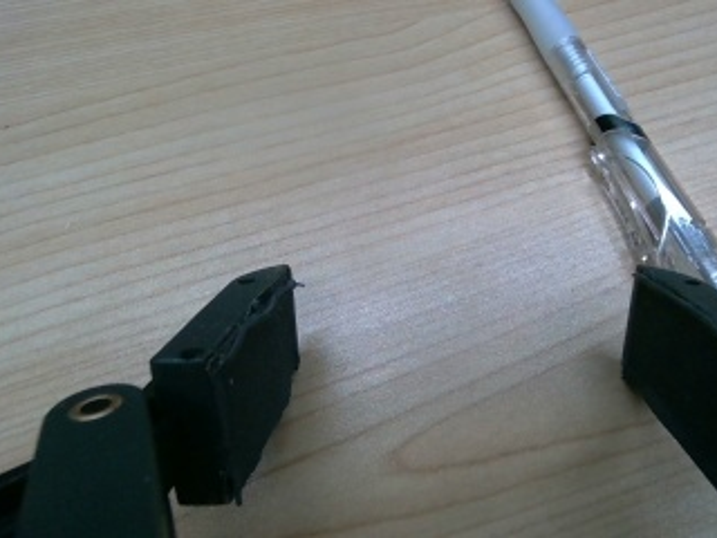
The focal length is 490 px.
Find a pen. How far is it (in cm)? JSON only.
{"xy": [673, 243], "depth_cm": 11.6}
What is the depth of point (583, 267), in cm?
11.9
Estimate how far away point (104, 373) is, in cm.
10.6
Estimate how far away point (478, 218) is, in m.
0.13
